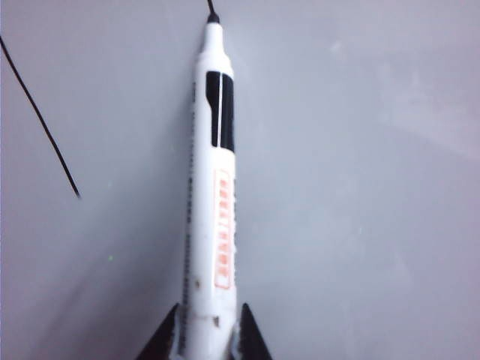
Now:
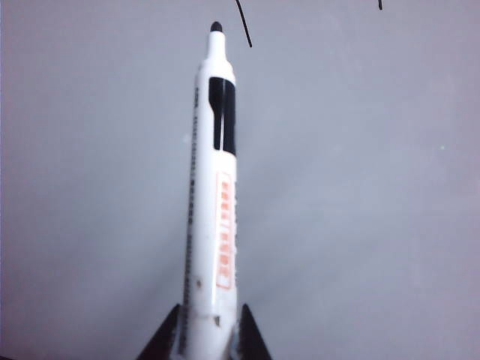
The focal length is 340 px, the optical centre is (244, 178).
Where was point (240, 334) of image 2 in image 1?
on the gripper
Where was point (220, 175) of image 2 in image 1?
moved
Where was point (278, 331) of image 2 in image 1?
out of view
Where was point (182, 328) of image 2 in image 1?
on the gripper
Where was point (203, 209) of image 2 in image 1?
moved
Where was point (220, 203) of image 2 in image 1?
moved
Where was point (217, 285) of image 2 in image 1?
moved
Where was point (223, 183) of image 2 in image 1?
moved
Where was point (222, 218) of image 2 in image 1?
moved
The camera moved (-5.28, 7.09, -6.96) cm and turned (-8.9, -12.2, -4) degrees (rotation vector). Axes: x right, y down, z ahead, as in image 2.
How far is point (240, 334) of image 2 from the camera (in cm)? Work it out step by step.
Match in image 1: it moves with the camera, so can't triangulate
Estimated depth: about 8.5 cm
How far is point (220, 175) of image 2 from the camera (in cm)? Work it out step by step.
Match in image 1: it moved, so can't triangulate
Estimated depth: about 10.1 cm
